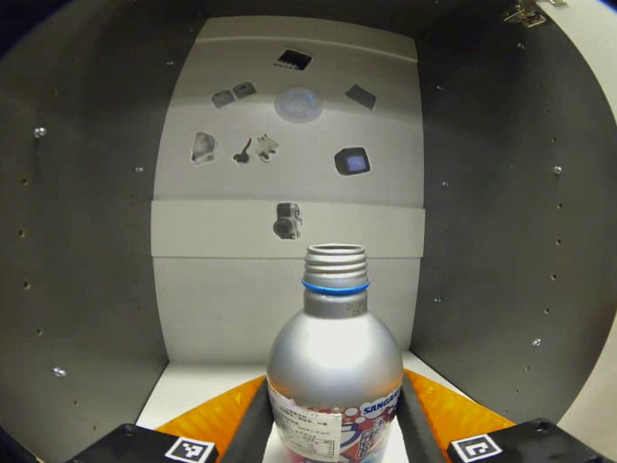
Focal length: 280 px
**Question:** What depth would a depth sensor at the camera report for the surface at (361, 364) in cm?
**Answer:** 9.2 centimetres

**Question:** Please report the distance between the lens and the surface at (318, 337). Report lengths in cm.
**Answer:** 9.9 centimetres

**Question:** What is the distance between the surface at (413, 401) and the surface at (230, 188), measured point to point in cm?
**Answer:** 29.7 centimetres

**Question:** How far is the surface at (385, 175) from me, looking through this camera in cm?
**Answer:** 35.2 centimetres

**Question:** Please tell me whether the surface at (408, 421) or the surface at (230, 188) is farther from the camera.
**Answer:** The surface at (230, 188)

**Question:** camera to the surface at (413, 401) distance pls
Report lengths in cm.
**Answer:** 9.4 centimetres

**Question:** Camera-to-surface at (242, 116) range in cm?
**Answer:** 32.0 centimetres

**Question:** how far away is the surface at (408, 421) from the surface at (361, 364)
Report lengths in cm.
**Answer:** 4.2 centimetres

